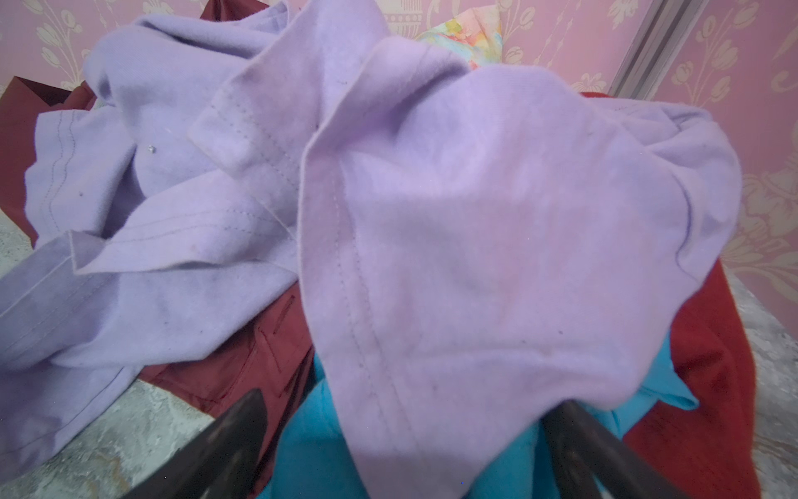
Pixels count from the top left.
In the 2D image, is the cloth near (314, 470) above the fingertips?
No.
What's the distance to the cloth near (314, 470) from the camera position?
Close to 3.5 in.
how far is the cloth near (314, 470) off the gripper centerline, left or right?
About 1.0 in left, I think.
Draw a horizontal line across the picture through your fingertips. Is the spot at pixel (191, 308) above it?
Yes.
